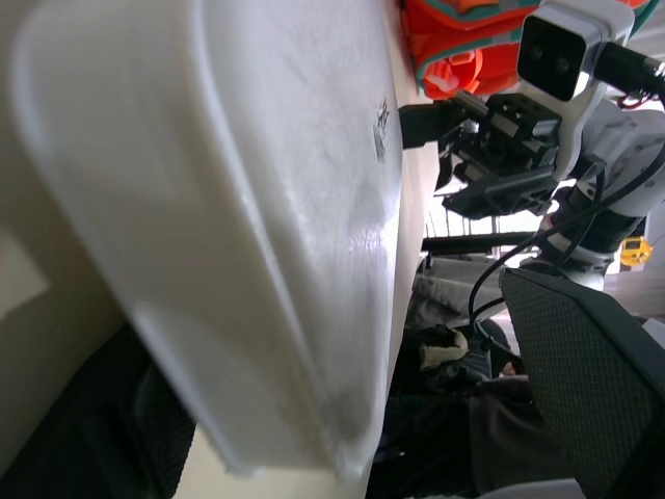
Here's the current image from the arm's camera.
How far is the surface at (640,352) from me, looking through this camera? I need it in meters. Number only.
0.061

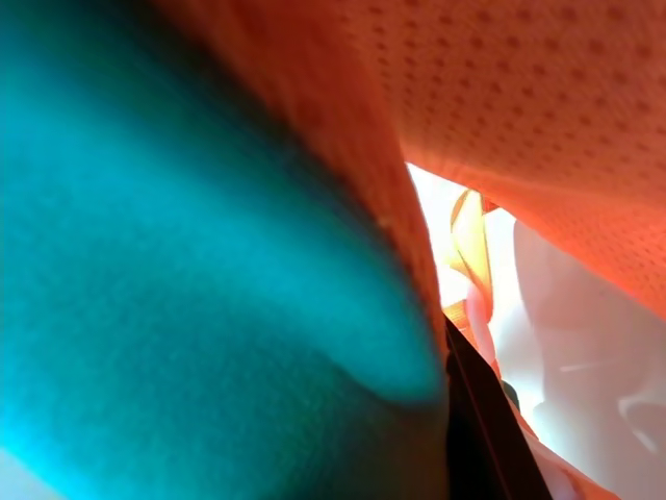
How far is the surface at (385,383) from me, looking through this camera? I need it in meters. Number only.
0.064

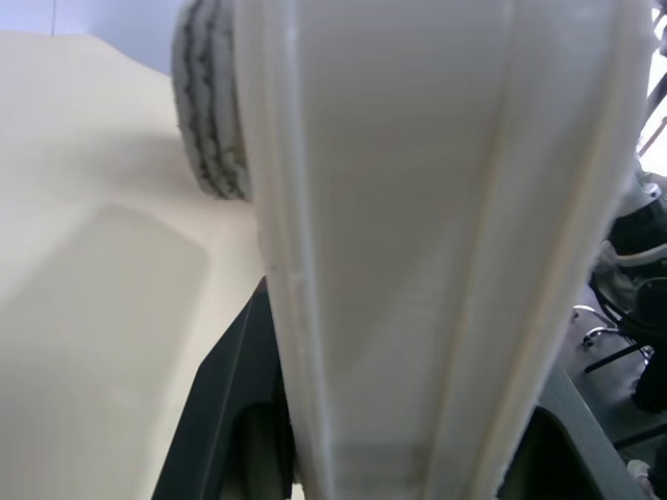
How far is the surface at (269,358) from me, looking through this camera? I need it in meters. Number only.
0.064

